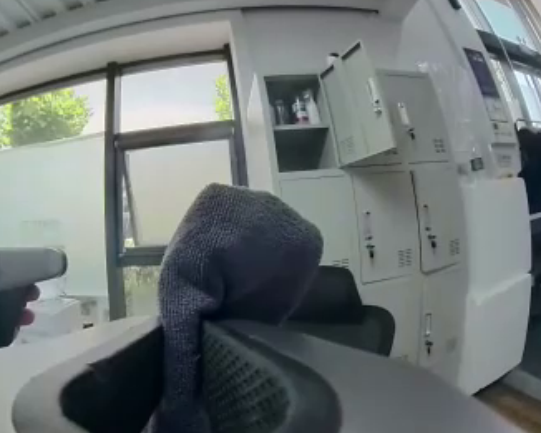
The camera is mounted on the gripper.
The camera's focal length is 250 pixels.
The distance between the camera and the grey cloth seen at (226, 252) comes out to 9.9 centimetres.
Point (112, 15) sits 122.2 centimetres from the camera.
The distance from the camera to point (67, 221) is 148.2 centimetres.
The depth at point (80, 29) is 119.6 centimetres.
